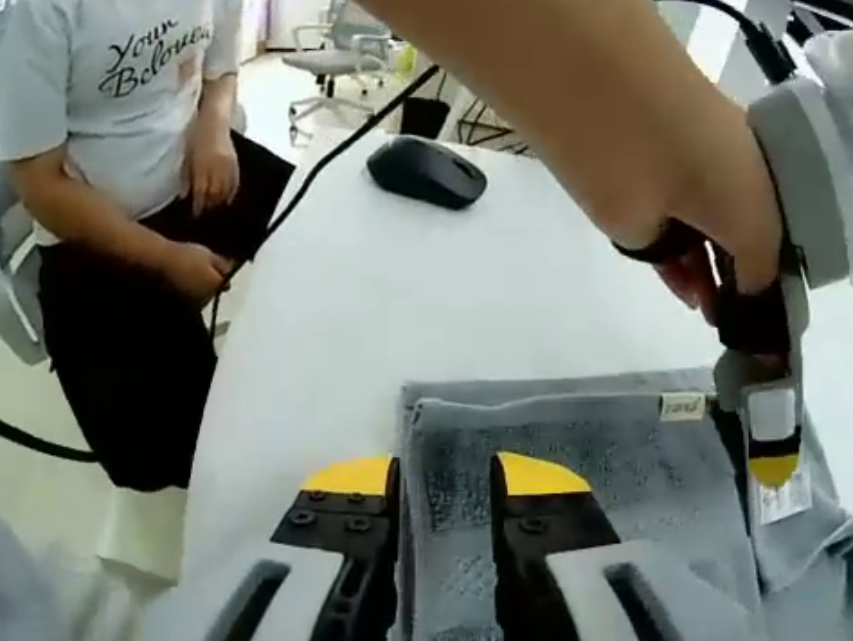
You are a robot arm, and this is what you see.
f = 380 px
[request] Which way must the camera pan, left or right, for the towel @ (666, 479) to leave the frame without ever passing the middle?
[1] left
[2] right
[reply] 1
[request] Hit the towel @ (666, 479) sideways toward the nearest side edge of the frame. Which way is that, right or left?
[1] right
[2] left
[reply] 1
